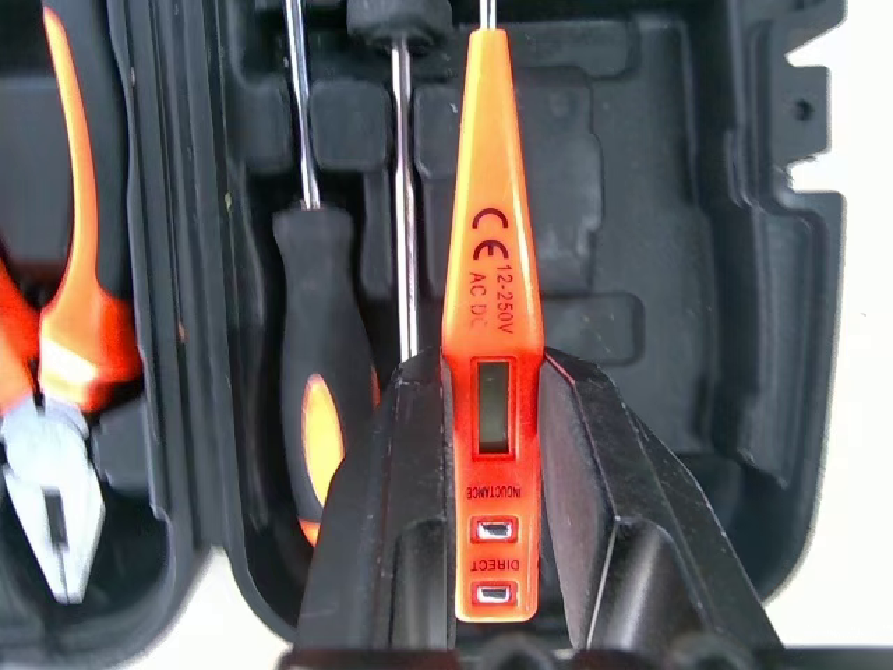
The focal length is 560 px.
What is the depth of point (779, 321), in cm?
12.4
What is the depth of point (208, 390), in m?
0.119
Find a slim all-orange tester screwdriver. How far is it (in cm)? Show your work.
Pixel: (494, 341)
Endpoints: (445, 311), (540, 311)
Apparent size = 540 - 445 = 95 px
Physical size ~ 1.6 cm
Depth = focal length * physical size / apparent size = 560 * 1.6 / 95 = 9.4 cm
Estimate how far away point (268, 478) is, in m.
0.127
